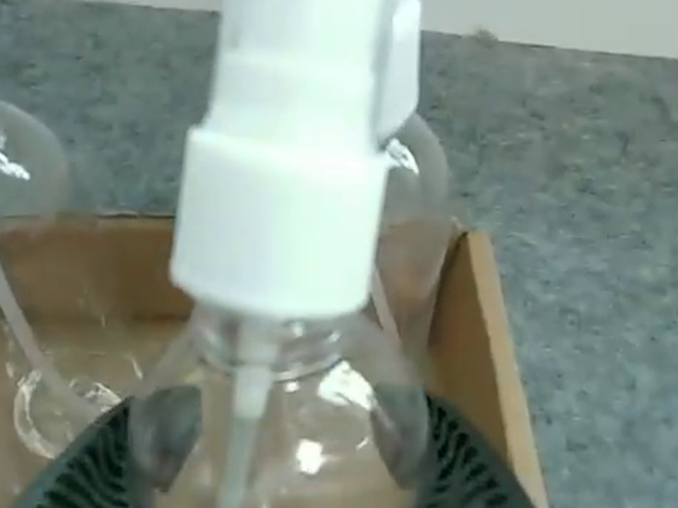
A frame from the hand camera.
Distance from the cardboard box seen at (492, 339) to the capped bottle seen at (266, 355)? (Unit: centimetres) Roughly is fine. Don't use digits.
Answer:
nine centimetres
Work out how far the cardboard box seen at (492, 339) is from the camera's viewpoint. (Unit: centimetres) Roughly is fine. Don't use digits.
Answer:
sixteen centimetres
How far does the capped bottle seen at (266, 355) lie from the point of view of this shot? (Unit: centimetres) Roughly is fine. Don't use digits.
Answer:
eight centimetres
How far does the camera sit from the spot at pixel (586, 232)? (Unit: centimetres) Roughly is fine. Don't use digits.
Answer:
twenty-four centimetres
Is the gap between the camera and the spot at pixel (479, 505) smaller than 20 centimetres?
Answer:
yep
Estimate how far the spot at pixel (207, 132) lies from the spot at pixel (150, 146) in the physical scene. (Unit: centimetres) Roughly is fine. Don't use digits.
Answer:
twenty centimetres
